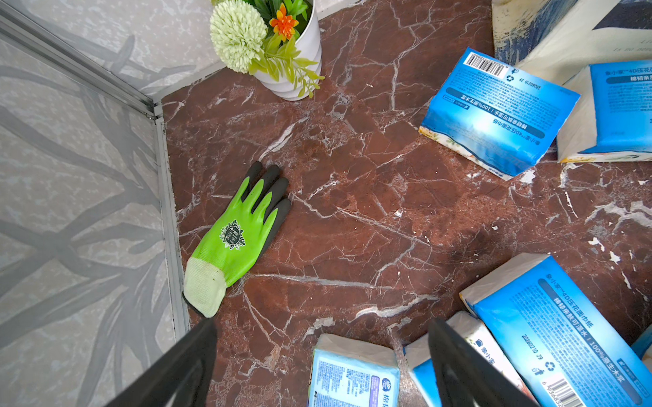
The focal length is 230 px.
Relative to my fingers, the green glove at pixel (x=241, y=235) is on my left.
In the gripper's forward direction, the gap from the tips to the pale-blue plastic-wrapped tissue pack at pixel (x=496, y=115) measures 21 centimetres.
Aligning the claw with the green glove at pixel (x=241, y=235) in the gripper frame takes 13 centimetres left and 12 centimetres down.
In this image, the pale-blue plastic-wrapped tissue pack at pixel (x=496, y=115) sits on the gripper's right.
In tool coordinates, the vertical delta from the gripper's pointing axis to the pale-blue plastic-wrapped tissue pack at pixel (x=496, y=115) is 5 centimetres up.
